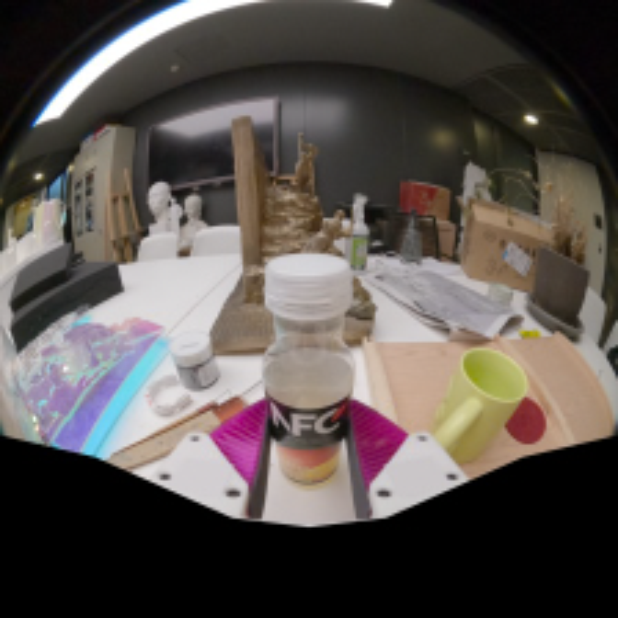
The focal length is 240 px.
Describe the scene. A gripper is around a clear bottle with a white cap at a cluttered white table. A green mug, a small jar, a brown sculpture, papers and a cardboard box are on the table. Behind it are white mannequin-like heads, a dark wall and a large screen.
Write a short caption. A gripper reaches around a white-capped bottle on a cluttered table in a room with sculptures.
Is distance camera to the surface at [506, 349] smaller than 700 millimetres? Yes.
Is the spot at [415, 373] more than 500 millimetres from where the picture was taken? No.
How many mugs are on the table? There is one mug on the table.
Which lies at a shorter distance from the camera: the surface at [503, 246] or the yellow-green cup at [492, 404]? The yellow-green cup at [492, 404].
